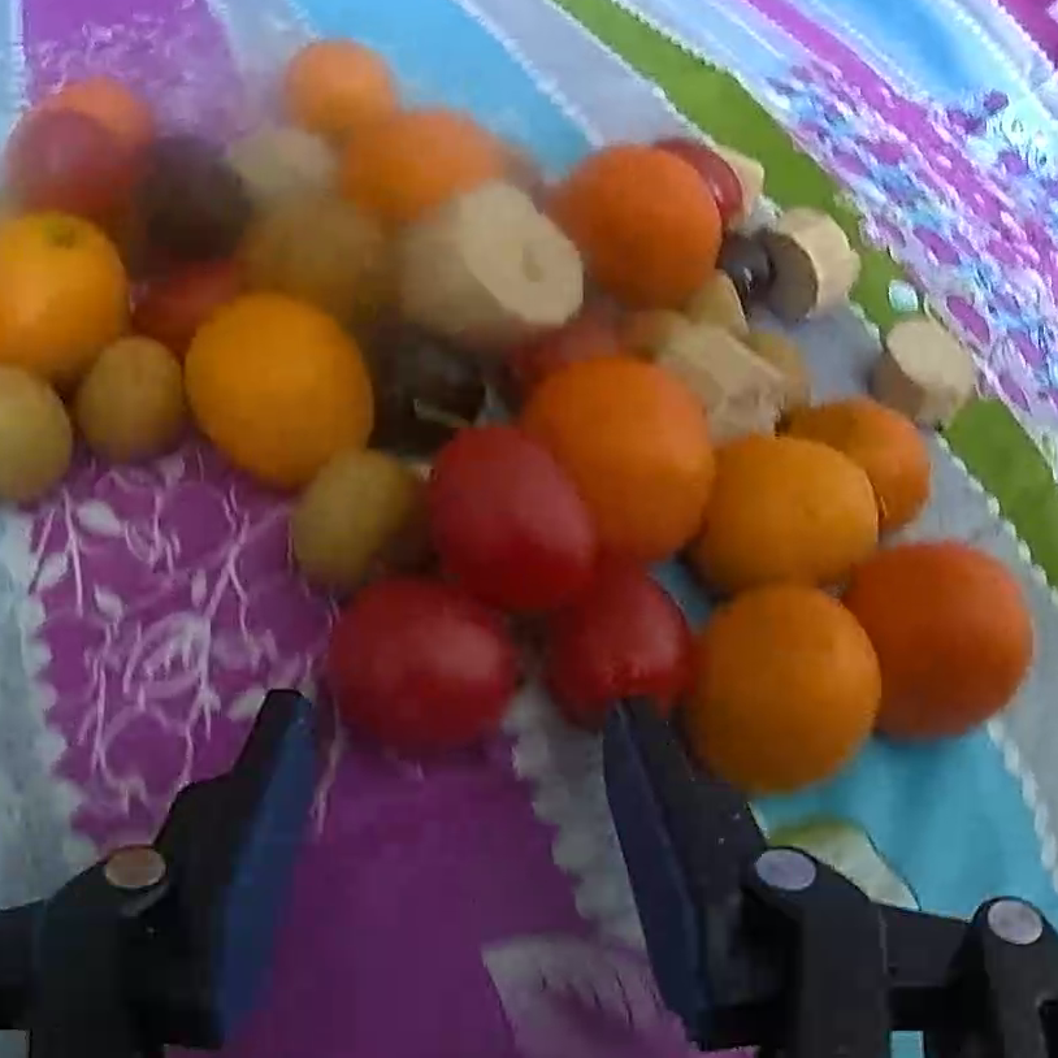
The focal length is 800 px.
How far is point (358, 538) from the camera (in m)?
0.13
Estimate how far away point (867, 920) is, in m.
0.07
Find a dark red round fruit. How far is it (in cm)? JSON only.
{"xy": [420, 671], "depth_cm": 11.6}
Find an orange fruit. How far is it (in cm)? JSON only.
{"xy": [781, 706], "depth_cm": 12.3}
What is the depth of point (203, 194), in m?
0.16
